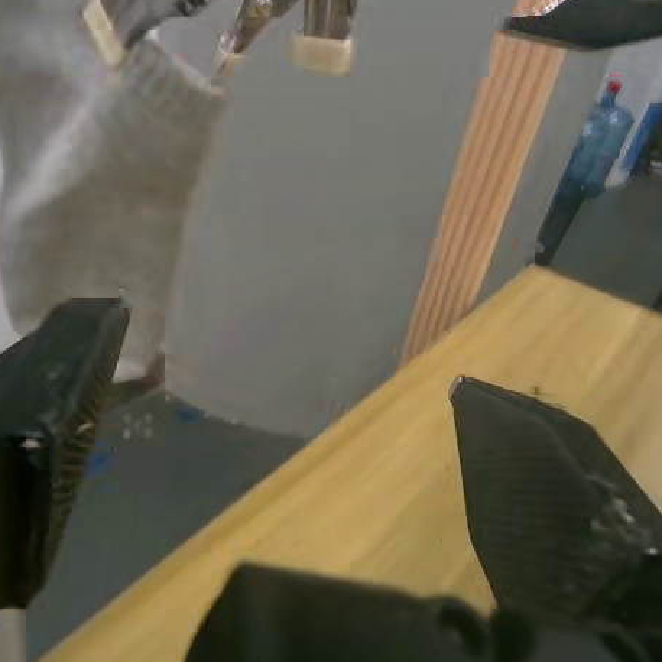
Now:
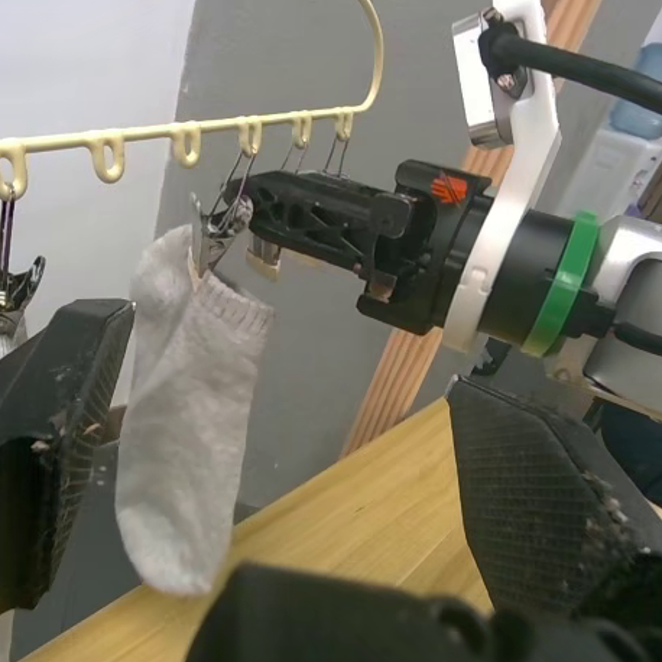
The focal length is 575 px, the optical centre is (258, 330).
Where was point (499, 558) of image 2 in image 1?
on the gripper
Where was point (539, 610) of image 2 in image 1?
on the gripper
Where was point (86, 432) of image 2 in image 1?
on the gripper
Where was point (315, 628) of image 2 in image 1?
on the gripper
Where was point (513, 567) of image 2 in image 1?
on the gripper
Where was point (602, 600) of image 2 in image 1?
on the gripper
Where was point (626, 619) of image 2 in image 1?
on the gripper
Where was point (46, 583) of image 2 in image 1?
on the gripper
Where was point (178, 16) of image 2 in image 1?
out of view
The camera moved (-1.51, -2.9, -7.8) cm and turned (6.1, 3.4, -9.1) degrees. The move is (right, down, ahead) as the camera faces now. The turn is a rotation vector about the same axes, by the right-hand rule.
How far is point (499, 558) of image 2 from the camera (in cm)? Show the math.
Match in image 1: it moves with the camera, so can't triangulate
Depth by eye: about 7.8 cm
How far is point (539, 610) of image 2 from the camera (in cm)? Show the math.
Match in image 1: it moves with the camera, so can't triangulate
Depth by eye: about 6.9 cm
